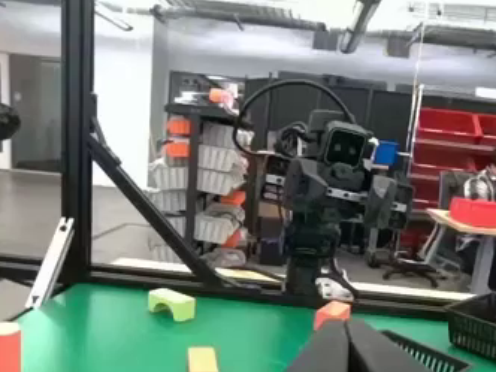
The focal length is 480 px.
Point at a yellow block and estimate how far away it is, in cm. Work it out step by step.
Position in the image: (168, 299)
Edge pixels: (148, 296), (194, 312)
Apparent size = sqrt((194 - 148)^2 + (312 - 296)^2) = 49 px
Real size: about 7.0 cm
Depth = focal length * real size / apparent size = 480 * 7.0 / 49 = 68.6 cm
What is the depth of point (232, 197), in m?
3.151
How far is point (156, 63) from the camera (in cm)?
488.1
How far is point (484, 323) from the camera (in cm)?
61.6
